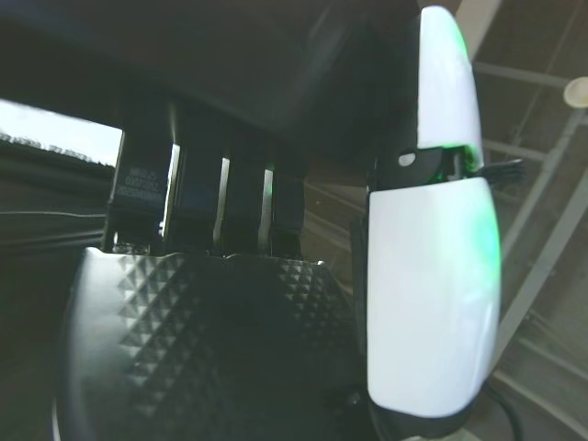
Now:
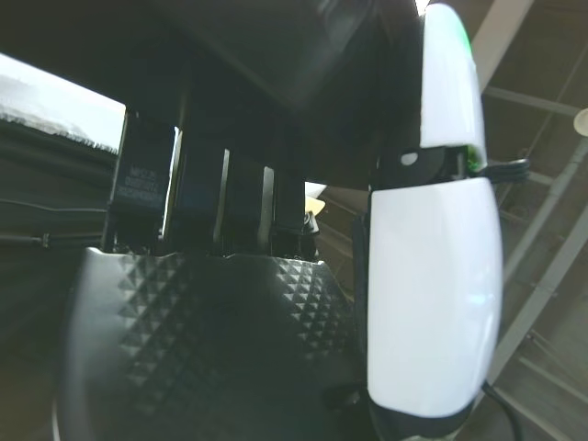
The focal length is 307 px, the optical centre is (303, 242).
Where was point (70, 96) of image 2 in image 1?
out of view
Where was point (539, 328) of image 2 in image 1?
[538, 308]
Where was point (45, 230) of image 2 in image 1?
out of view
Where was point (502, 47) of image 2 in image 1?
[486, 20]
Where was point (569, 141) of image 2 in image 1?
[560, 114]
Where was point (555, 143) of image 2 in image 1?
[546, 118]
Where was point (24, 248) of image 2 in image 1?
out of view
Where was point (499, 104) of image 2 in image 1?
[486, 80]
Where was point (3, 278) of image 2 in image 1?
out of view
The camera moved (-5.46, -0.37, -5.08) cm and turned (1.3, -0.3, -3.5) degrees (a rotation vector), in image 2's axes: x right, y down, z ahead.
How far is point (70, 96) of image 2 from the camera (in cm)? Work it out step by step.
Match in image 1: out of view, so can't triangulate
Depth ≈ 32.3 cm
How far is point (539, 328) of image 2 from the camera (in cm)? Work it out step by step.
Match in image 1: (538, 308)
Lens distortion: too large to triangulate
Depth ≈ 204.4 cm
